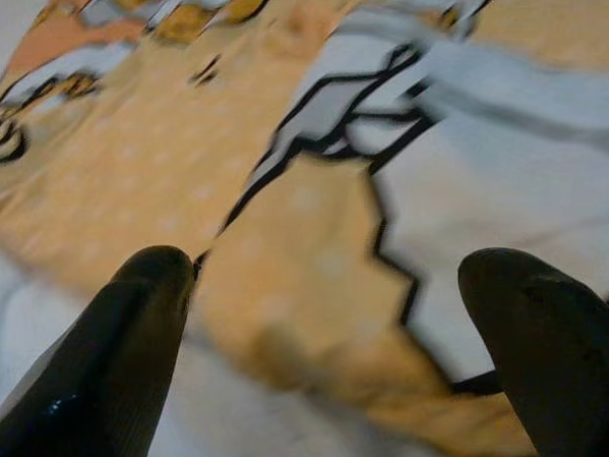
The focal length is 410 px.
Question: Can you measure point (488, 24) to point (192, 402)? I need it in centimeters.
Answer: I get 31.8 centimeters.

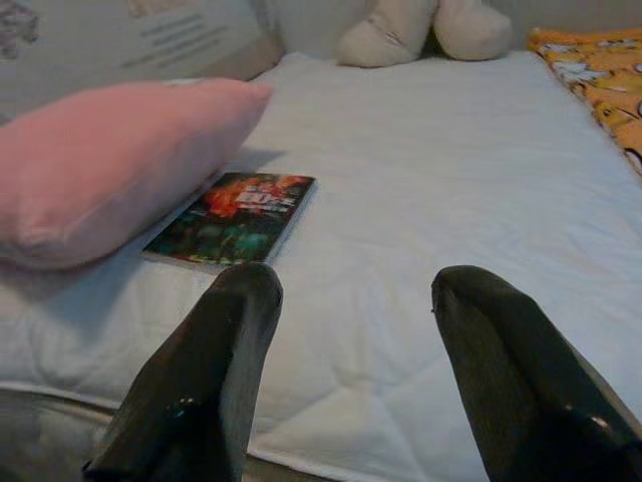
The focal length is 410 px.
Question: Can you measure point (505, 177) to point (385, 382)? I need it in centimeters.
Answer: I get 35.0 centimeters.

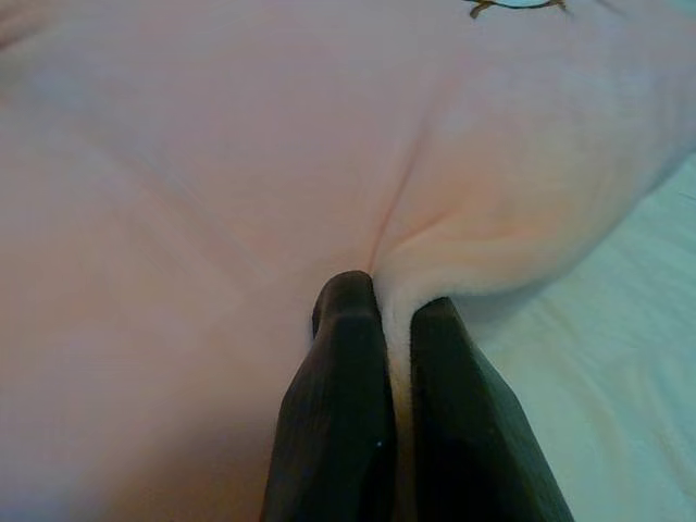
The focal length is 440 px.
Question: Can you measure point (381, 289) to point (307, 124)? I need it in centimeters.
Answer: I get 6.2 centimeters.

